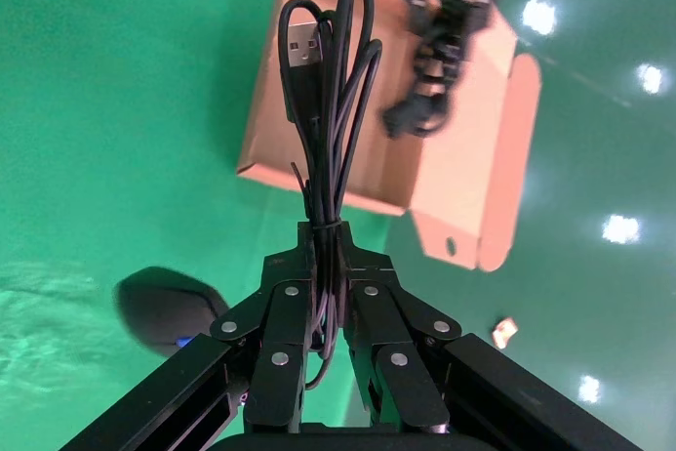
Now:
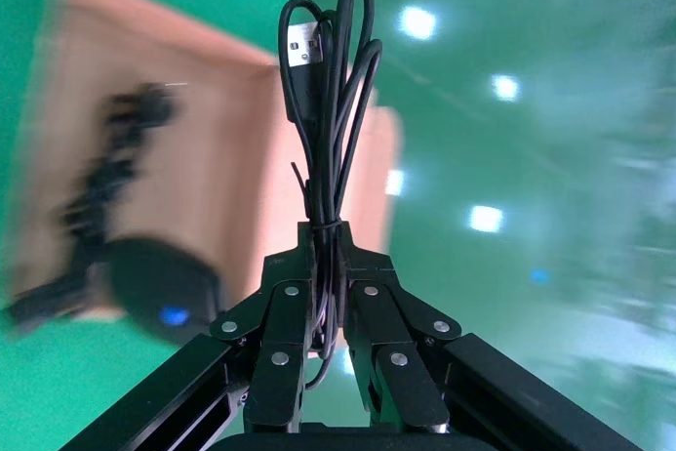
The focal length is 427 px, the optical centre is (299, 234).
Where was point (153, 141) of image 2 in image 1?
hidden
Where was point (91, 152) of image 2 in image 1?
hidden
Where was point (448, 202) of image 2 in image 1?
[585, 180]
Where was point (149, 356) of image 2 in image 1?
hidden
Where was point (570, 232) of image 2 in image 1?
out of view
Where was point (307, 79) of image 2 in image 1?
on the gripper
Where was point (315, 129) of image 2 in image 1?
on the gripper
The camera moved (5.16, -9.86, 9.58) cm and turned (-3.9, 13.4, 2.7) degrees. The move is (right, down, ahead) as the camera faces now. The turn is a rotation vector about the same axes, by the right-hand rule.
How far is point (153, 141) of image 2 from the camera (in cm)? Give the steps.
Same point in image 1: hidden, so can't triangulate
Estimated depth ~ 35.1 cm
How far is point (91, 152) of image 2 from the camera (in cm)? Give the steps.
Same point in image 1: hidden, so can't triangulate
Estimated depth ~ 32.5 cm
